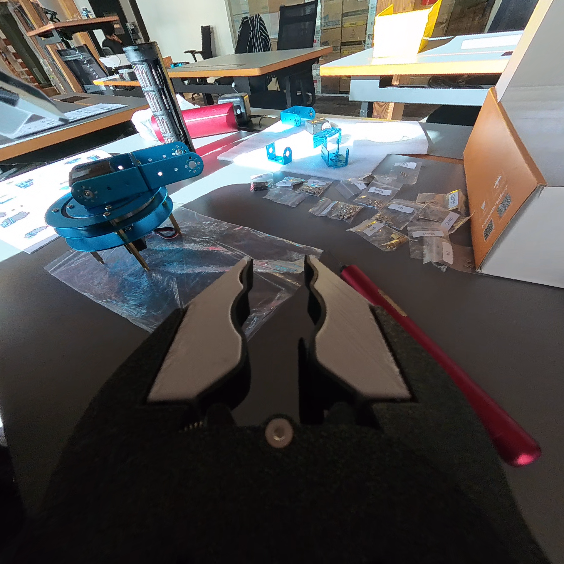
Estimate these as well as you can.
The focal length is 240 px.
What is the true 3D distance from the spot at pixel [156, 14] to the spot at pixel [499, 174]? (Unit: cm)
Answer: about 759.7 cm
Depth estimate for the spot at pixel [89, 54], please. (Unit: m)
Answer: about 2.844 m
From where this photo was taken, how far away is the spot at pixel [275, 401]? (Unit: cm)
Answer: about 16.9 cm
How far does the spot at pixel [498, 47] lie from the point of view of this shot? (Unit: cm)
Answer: about 90.5 cm
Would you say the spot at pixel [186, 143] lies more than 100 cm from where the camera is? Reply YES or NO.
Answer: NO
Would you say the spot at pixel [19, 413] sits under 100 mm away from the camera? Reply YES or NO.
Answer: NO
